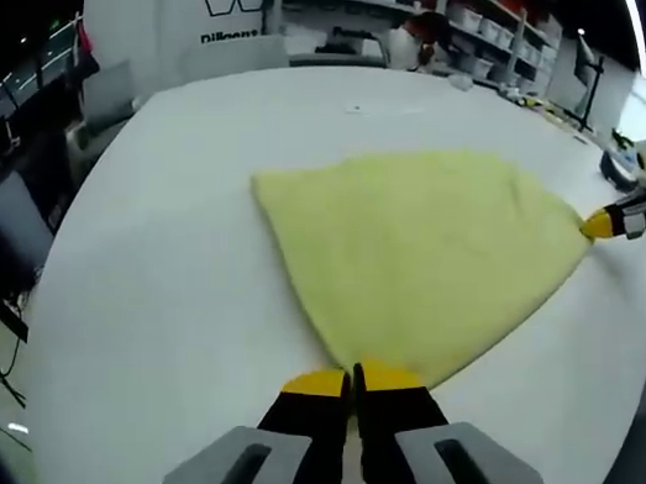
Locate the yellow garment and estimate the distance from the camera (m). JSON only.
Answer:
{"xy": [424, 261], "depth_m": 0.172}

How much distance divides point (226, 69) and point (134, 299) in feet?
3.26

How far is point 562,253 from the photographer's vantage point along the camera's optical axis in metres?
0.18

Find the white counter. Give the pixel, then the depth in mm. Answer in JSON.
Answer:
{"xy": [171, 273], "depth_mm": 169}

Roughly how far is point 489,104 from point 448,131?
568 mm

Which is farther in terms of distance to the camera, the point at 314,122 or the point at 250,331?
the point at 314,122

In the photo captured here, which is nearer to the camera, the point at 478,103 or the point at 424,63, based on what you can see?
the point at 478,103

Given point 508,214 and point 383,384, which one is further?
point 508,214

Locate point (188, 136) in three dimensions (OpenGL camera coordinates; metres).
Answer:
(-0.211, 0.162, -0.344)

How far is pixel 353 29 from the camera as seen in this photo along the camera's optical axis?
203.8 cm

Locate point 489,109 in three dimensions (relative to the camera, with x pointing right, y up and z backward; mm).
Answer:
(516, 431, -630)

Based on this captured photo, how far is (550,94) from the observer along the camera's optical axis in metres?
2.71

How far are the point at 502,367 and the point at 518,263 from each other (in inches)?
3.71

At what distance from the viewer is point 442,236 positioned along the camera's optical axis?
0.19 metres

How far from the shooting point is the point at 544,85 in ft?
8.83

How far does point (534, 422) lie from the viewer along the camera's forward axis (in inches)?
3.53

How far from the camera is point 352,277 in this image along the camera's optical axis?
162 mm

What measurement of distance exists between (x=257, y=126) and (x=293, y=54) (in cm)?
172.2

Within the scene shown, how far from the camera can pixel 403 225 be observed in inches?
7.80
